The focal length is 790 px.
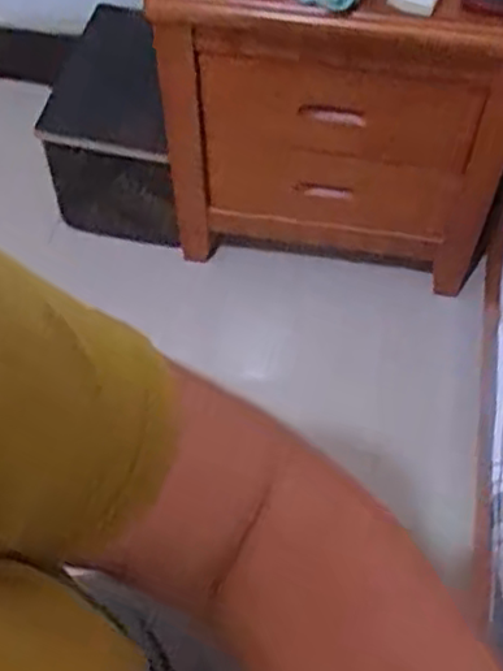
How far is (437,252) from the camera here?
128.3cm

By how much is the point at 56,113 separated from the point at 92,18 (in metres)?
0.227

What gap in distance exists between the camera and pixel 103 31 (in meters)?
1.491

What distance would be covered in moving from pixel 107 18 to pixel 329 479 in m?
1.348

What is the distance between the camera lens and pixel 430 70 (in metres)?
1.003

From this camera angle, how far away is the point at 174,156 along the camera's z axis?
4.069 ft

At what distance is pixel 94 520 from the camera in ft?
0.832

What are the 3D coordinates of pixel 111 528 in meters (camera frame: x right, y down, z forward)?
(-0.046, 0.064, 0.256)

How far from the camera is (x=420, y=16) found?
96.2 cm

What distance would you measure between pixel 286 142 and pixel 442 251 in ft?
1.024

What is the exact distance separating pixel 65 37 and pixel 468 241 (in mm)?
869

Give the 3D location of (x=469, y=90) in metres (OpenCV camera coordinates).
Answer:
(0.273, -0.304, 1.007)

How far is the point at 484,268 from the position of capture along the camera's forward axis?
1246 mm

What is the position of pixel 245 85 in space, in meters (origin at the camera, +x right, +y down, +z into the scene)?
(-0.009, -0.338, 1.100)

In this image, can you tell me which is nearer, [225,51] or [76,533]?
[76,533]

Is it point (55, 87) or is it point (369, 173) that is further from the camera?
point (55, 87)

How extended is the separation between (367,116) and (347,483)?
87.1 cm

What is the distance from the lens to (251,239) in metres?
1.338

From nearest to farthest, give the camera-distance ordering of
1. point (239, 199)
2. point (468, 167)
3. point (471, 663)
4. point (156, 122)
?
1. point (471, 663)
2. point (468, 167)
3. point (239, 199)
4. point (156, 122)

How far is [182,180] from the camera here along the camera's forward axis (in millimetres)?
1274

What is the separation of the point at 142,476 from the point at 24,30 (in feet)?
4.979

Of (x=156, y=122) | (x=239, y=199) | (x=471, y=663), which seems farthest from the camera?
(x=156, y=122)

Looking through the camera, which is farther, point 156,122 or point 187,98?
point 156,122
